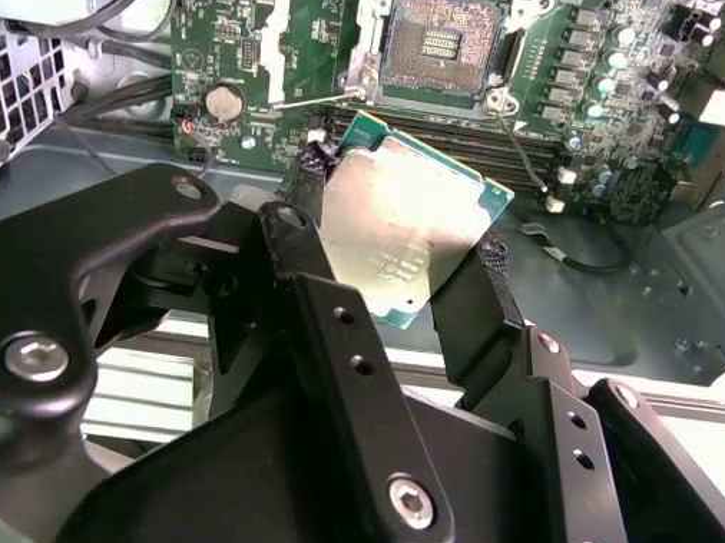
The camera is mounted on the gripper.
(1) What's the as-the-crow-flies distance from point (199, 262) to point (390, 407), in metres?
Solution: 0.051 m
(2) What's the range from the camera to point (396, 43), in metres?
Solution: 0.296 m
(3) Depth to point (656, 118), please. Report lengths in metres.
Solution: 0.323 m
